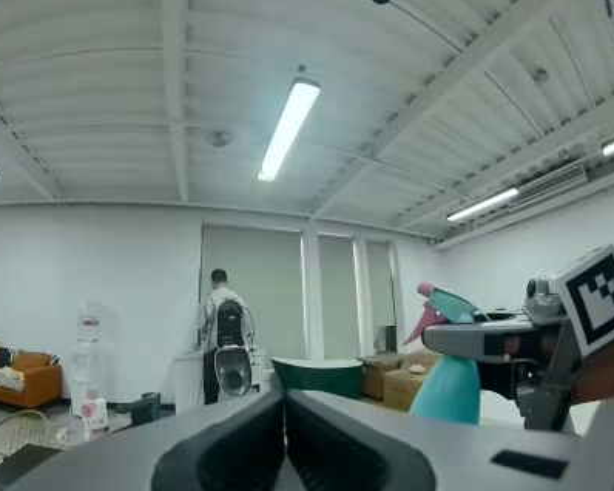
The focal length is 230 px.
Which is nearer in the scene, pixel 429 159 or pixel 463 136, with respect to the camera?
pixel 463 136

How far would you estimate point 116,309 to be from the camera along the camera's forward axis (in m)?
2.215

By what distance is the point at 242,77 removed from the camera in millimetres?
1550

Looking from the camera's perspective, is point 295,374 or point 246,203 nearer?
point 295,374

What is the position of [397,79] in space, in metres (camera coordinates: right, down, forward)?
(0.739, -1.327, 1.653)

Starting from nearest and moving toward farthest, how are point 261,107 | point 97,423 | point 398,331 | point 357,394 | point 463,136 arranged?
point 97,423, point 261,107, point 463,136, point 357,394, point 398,331

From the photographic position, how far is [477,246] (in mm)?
4117

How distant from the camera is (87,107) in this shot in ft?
4.475

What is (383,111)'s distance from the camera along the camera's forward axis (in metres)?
1.991

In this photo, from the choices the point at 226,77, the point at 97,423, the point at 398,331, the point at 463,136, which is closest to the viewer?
the point at 97,423

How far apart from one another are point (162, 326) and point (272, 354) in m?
1.517

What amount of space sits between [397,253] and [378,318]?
1256 millimetres

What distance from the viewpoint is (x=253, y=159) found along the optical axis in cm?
252.0

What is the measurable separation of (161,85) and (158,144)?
743 mm

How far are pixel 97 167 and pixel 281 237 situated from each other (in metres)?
2.672

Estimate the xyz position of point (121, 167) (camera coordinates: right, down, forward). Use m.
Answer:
(-2.154, -0.987, 2.213)

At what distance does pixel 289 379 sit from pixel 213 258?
1868 millimetres

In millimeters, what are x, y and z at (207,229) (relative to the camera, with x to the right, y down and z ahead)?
(-1406, -250, 3129)

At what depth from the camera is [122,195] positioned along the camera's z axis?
2.518 m

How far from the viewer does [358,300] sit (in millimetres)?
3781

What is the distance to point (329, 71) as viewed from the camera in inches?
62.27

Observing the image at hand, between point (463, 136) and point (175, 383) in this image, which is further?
point (463, 136)

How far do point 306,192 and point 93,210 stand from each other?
2.992 metres
